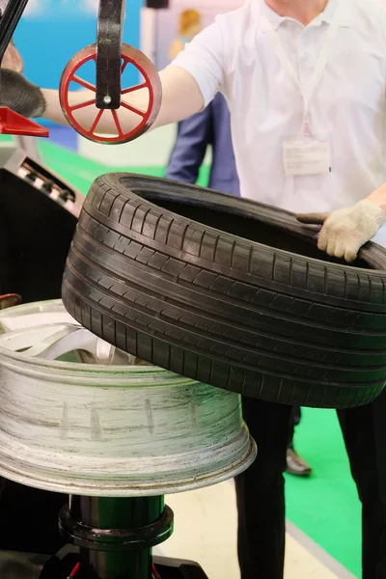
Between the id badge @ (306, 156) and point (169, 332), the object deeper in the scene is the id badge @ (306, 156).
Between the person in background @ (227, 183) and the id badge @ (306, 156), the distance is 1.41 m.
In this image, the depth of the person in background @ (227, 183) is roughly 4.04 m.
